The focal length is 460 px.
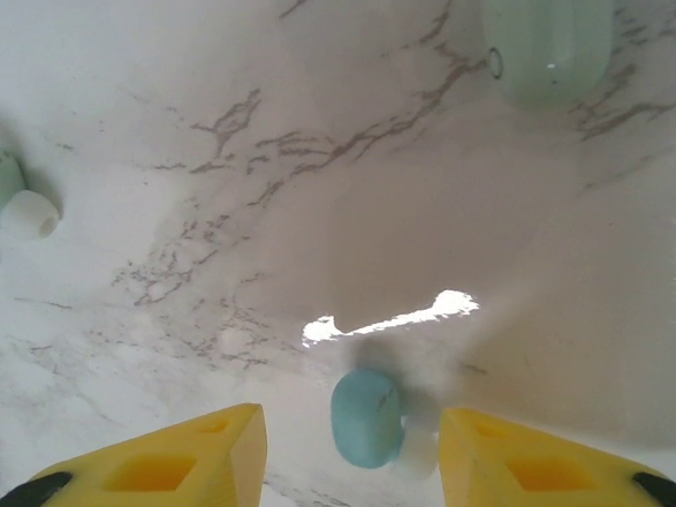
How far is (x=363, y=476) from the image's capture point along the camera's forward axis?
0.395 feet

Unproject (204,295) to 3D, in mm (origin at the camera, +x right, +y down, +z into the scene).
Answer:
(-33, 10, 113)

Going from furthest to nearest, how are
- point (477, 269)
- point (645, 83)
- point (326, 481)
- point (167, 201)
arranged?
point (326, 481)
point (167, 201)
point (477, 269)
point (645, 83)

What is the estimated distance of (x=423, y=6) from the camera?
0.223 ft

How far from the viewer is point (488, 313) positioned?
86 millimetres

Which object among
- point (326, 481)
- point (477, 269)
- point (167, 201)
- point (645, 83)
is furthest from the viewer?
point (326, 481)

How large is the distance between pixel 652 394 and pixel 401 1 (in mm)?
81

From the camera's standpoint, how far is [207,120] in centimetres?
9.1

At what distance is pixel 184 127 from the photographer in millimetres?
94

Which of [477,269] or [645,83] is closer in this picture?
[645,83]

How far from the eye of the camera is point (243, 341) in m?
0.115

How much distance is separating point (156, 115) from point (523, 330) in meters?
0.086

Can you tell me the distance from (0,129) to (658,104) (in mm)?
140

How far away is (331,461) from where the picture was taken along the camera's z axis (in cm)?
12.3

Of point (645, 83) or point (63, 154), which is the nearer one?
point (645, 83)

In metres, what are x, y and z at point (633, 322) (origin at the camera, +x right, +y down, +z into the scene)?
(0.051, 0.012, 0.076)

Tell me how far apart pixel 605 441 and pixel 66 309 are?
0.478 feet

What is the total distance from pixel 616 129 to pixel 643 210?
13 millimetres

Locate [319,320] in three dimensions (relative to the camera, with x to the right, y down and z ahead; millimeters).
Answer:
(-4, 15, 103)

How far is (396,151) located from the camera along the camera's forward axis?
3.13 inches

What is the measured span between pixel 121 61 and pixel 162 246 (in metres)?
0.042

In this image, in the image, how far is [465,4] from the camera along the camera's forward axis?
0.216 ft

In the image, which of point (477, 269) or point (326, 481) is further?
point (326, 481)
